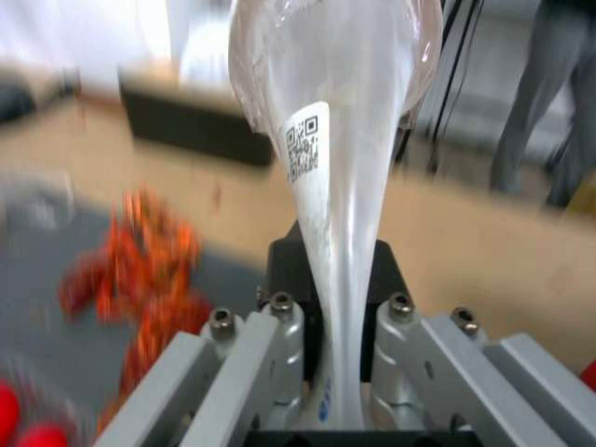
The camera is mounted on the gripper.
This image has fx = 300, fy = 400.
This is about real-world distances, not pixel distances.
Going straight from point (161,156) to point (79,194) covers 120 mm.
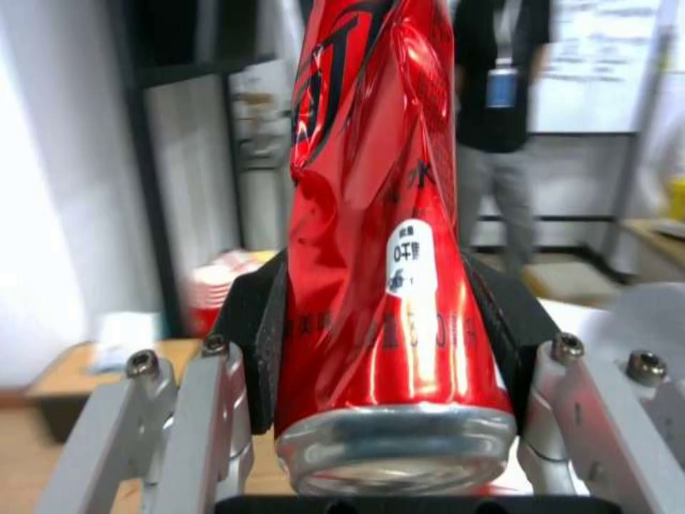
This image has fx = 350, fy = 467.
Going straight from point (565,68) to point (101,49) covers 2373 mm.
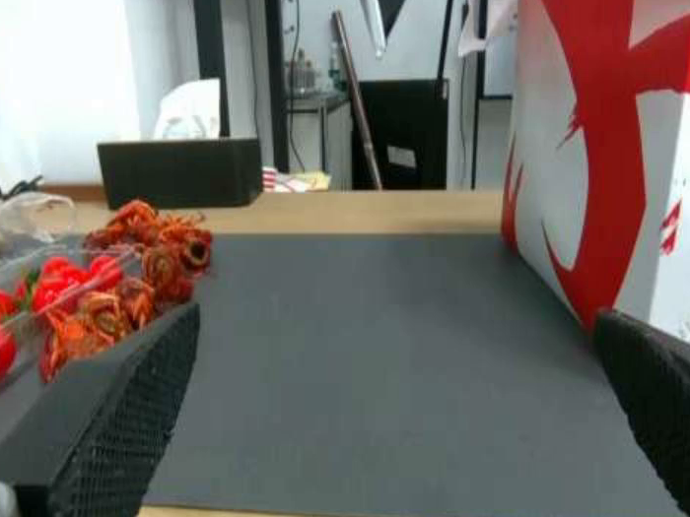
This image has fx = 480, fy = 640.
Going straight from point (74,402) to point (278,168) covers 1454 mm.
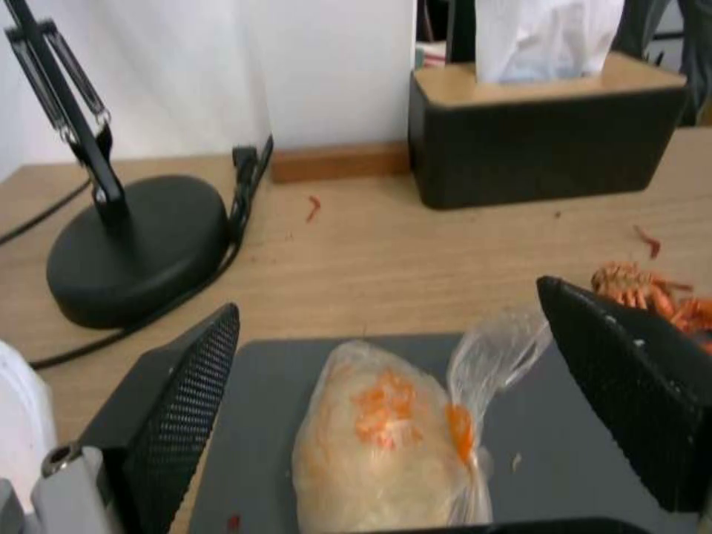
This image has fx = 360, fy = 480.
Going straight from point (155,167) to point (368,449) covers 397 mm.
